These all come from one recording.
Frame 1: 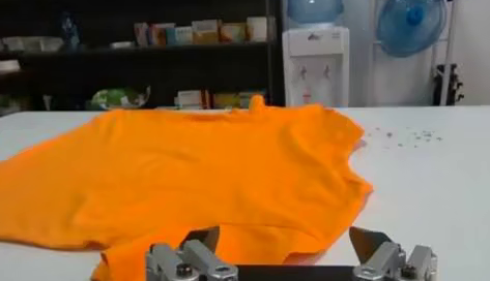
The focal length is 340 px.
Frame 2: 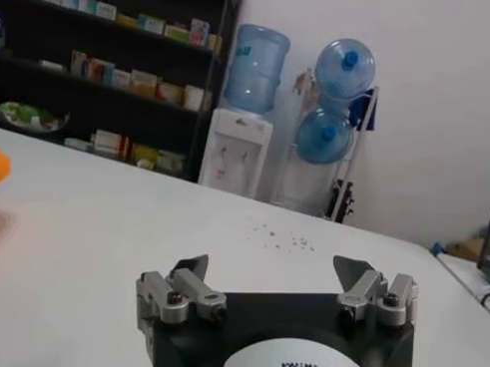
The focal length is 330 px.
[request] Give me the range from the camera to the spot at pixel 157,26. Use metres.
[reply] 1.7 meters
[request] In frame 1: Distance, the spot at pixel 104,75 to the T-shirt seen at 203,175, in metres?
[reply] 2.0 meters
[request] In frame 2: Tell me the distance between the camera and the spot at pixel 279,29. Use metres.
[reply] 1.8 meters
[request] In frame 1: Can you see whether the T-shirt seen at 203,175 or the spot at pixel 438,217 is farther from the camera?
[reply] The T-shirt seen at 203,175
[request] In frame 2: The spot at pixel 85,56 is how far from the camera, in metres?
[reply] 1.9 meters
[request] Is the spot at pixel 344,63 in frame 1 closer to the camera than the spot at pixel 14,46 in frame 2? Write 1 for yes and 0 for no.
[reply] 1
